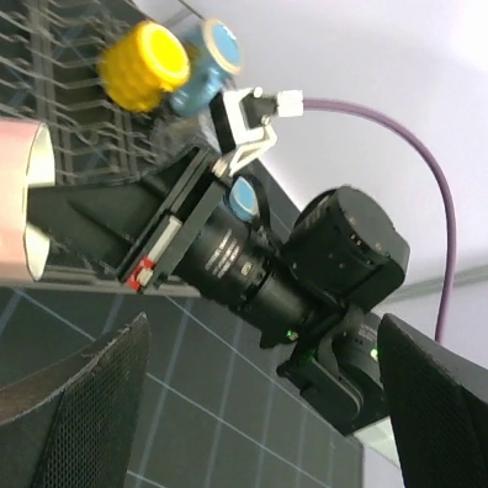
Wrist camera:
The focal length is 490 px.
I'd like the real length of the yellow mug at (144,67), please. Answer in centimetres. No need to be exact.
12 cm
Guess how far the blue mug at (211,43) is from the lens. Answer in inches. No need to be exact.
26 in
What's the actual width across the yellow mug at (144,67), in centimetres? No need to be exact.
8 cm
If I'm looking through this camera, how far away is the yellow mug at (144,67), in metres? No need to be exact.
0.59 m
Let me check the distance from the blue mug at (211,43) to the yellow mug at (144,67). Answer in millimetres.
123 mm
